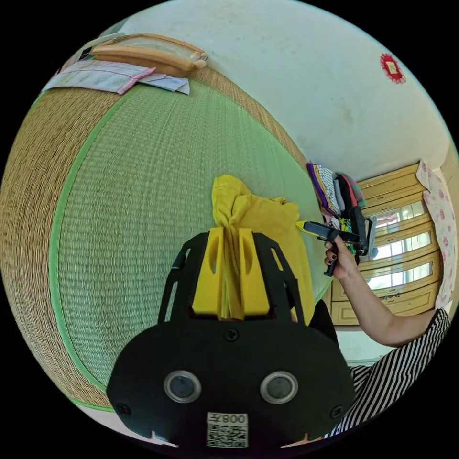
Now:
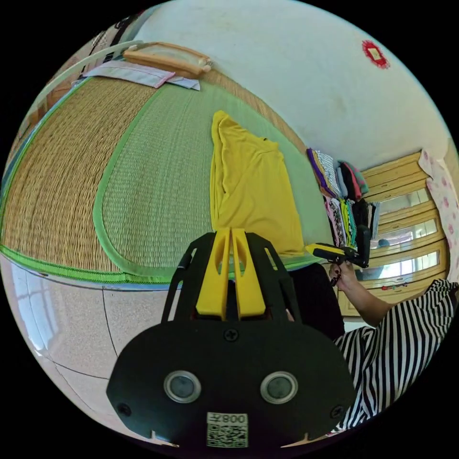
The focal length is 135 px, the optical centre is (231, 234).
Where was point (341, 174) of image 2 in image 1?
[338, 187]
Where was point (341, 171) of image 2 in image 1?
[339, 184]
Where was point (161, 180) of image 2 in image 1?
[139, 313]
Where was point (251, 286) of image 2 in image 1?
moved
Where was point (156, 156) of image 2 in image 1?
[116, 263]
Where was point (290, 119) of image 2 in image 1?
[292, 130]
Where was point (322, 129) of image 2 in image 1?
[324, 141]
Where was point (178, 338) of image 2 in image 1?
on the gripper
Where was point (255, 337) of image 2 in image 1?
on the gripper
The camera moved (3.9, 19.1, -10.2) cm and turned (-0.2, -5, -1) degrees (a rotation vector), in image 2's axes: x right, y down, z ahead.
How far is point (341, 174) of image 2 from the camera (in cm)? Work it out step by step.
Same point in image 1: (338, 187)
Lens distortion: too large to triangulate
Depth ~ 121.6 cm
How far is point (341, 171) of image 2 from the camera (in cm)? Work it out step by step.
Same point in image 1: (339, 184)
Lens distortion: too large to triangulate
Depth ~ 121.8 cm
